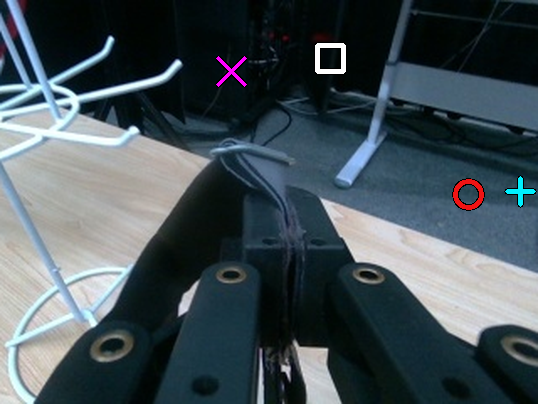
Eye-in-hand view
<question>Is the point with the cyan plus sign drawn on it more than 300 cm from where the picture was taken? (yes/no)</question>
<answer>no</answer>
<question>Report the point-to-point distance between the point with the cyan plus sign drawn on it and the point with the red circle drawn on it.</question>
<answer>Close to 22 cm.</answer>
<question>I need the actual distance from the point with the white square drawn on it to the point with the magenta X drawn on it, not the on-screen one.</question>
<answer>About 42 cm, straight-line.</answer>
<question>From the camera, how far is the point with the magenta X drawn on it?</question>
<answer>I'd estimate 156 cm.</answer>
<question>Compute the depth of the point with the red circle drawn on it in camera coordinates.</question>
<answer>I'd say 149 cm.</answer>
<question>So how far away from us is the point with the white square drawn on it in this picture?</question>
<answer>About 151 cm.</answer>
